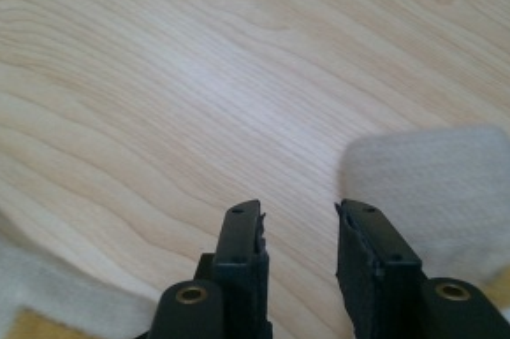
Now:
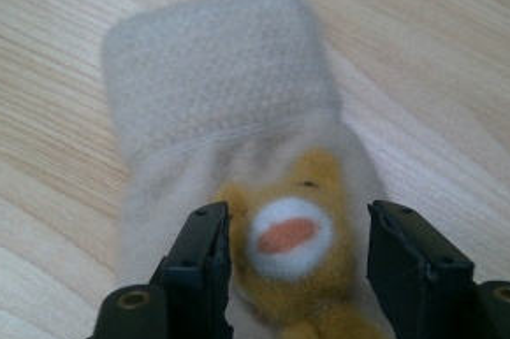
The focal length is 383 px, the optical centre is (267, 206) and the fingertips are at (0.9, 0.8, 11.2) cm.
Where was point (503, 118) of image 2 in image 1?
out of view
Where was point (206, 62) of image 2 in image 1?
[442, 183]
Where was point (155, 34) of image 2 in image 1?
[400, 155]
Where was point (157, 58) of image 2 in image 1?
[402, 175]
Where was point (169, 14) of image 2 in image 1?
[411, 141]
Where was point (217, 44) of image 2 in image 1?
[450, 170]
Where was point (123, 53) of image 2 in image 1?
[372, 165]
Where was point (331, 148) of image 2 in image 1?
out of view
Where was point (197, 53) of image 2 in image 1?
[435, 175]
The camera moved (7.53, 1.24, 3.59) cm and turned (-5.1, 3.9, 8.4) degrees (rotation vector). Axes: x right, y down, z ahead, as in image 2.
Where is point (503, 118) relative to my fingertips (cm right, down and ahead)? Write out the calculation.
In image 1: out of view, so can't triangulate
Depth by eye ≈ 14.1 cm
Right of the camera = (x - centre x) · depth / focal length = (503 - 267) · 14.1 / 383 = 8.7 cm
Down from the camera = (y - centre y) · depth / focal length = (118 - 206) · 14.1 / 383 = -3.2 cm
From the fingertips = (right, down, depth) - fingertips = (8.7, -3.2, 14.1) - (0.9, 0.8, 11.2) = (7.8, -4.0, 2.9) cm
Between the fingers? no
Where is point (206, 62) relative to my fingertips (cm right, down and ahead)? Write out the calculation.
In image 1: (442, 183)
Lens distortion: small
With the camera's turn undone = (442, 183) rotated by (5.1, -3.9, -8.4) degrees = (406, 127)
Parallax in x = 406 - 206 = 200 px
Pixels from centre = 406 - 267 = 139 px
Depth = (focal length · move right - pixels from centre · move ahead) / parallax = (383 · 7.53 - 139 · 3.59) / 200 = (2883.99 - 499.01) / 200 = 2384.98 / 200 = 11.9 cm
Right of the camera = (x - centre x) · depth / focal length = (206 - 267) · 11.9 / 383 = -1.9 cm
Down from the camera = (y - centre y) · depth / focal length = (62 - 206) · 11.9 / 383 = -4.5 cm
From the fingertips = (right, down, depth) - fingertips = (-1.9, -4.5, 11.9) - (0.9, 0.8, 11.2) = (-2.8, -5.3, 0.7) cm
Between the fingers? no
